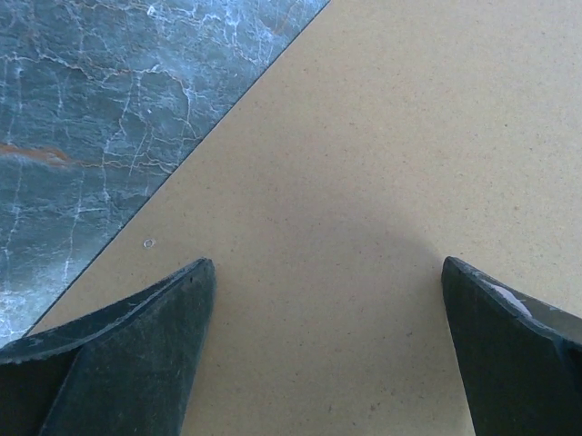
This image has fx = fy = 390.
Checking: how far is the spot at (543,92) from the spot at (469,127) (cm)? No need to be exact.
3 centimetres
What's the z-distance of the spot at (469,127) from the camera (cm)? No need to be exact.
15 centimetres
Estimate how far from the lens the spot at (543,92) is. In cm, please. No need to be exact.
15 centimetres
Length of the straight line joining the spot at (175,244) and the spot at (134,388) (cm)? No need to be exact.
7 centimetres
Where along the depth axis is the spot at (65,186), counting from the camera (cm)? No need to be exact.
15 centimetres
